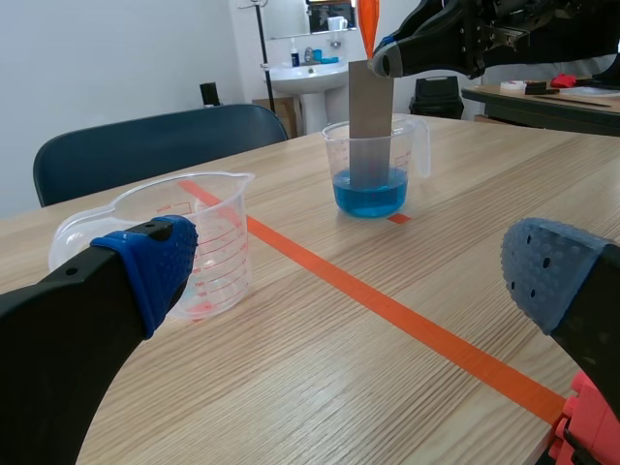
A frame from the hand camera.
true distance the thin grey metal plate at 368,116 to the spot at 337,260	14.0 centimeters
the spot at 173,27 depth value	208.4 centimeters
the spot at 173,27 ↔ the spot at 372,333 distance	235.5 centimeters
